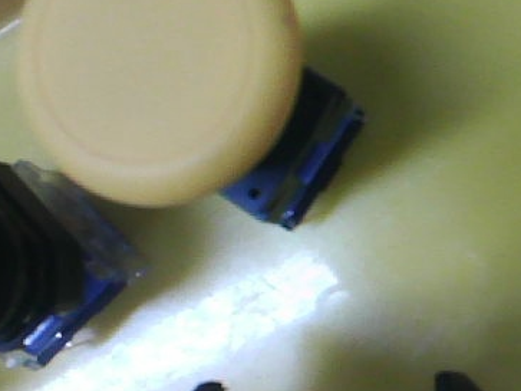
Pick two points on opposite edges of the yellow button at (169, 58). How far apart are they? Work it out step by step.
Real span ≈ 3.7 cm
Opposite edges: (20, 58), (302, 58)
Apparent span = 302 - 20 = 282 px
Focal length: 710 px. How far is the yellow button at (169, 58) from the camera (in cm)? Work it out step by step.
Depth = focal length · real span / apparent span = 710 · 3.7 / 282 = 9.3 cm
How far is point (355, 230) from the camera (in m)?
0.17
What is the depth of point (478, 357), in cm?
16.0
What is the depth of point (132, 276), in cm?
15.9
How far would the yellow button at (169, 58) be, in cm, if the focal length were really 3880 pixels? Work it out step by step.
Depth = focal length · real span / apparent span = 3880 · 3.7 / 282 = 50.9 cm
